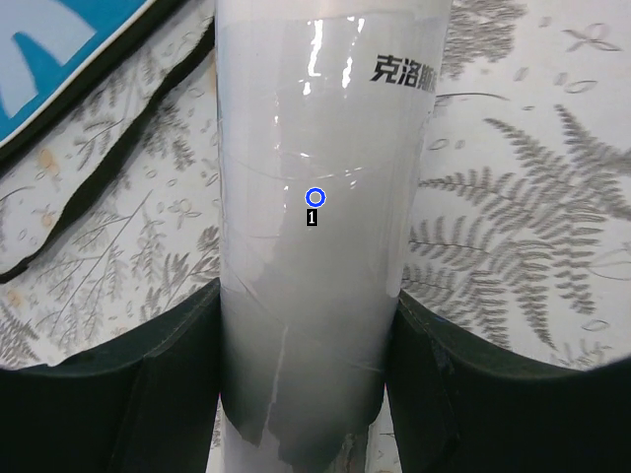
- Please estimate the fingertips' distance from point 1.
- 6.8 centimetres
